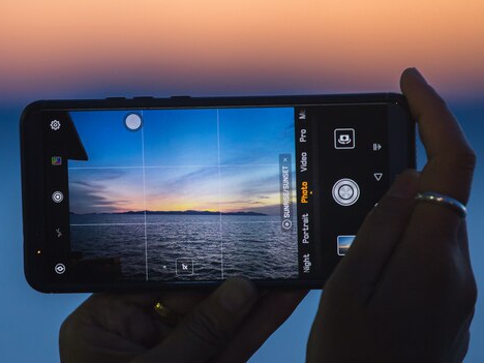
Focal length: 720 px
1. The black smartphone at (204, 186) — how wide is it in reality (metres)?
About 0.080 meters.
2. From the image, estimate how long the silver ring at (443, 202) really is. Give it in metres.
Roughly 0.020 meters.
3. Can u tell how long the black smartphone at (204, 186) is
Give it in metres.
Approximately 0.169 meters.
